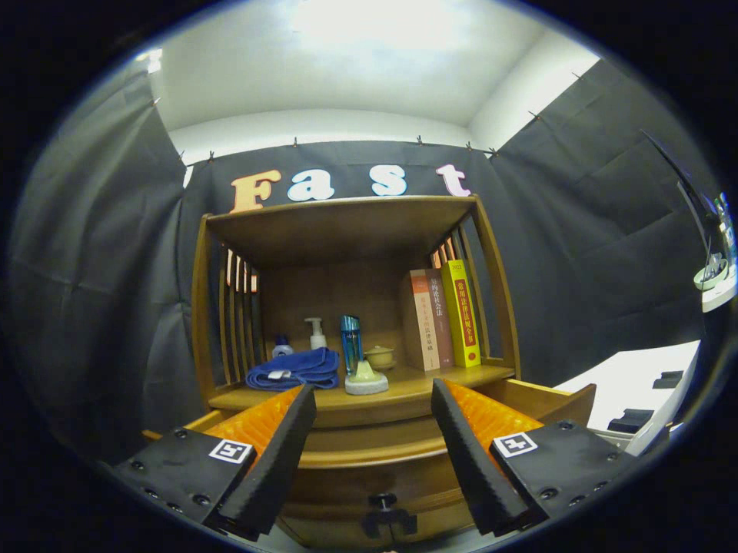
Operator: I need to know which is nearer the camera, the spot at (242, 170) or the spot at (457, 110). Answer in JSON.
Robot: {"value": "spot at (242, 170)"}
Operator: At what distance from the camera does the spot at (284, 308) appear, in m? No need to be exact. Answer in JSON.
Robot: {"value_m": 0.7}
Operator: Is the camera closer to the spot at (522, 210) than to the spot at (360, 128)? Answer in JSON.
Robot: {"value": true}
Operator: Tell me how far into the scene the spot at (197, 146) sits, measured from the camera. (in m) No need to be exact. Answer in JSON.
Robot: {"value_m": 1.2}
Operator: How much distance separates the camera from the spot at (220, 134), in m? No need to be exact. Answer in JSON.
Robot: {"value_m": 1.3}
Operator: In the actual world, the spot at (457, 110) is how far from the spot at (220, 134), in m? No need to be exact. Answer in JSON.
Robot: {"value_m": 1.8}
